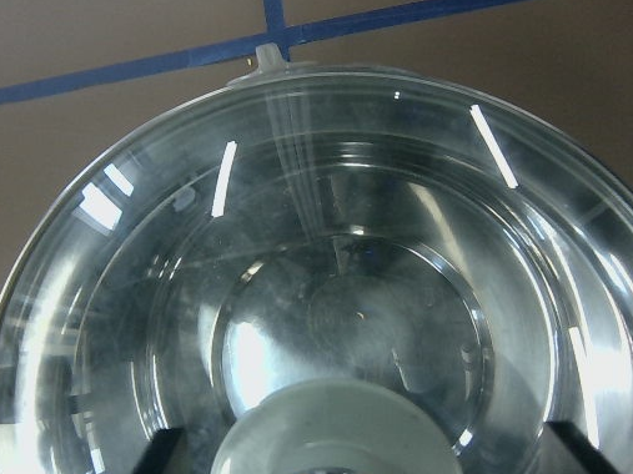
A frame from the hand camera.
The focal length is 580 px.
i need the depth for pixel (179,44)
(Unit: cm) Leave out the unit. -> 31.4
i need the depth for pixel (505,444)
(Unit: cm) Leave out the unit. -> 27.5
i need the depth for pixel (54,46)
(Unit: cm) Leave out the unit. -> 32.1
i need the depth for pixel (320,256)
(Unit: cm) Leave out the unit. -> 27.9
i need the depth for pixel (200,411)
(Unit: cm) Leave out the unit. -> 27.6
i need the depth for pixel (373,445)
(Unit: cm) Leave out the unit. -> 15.2
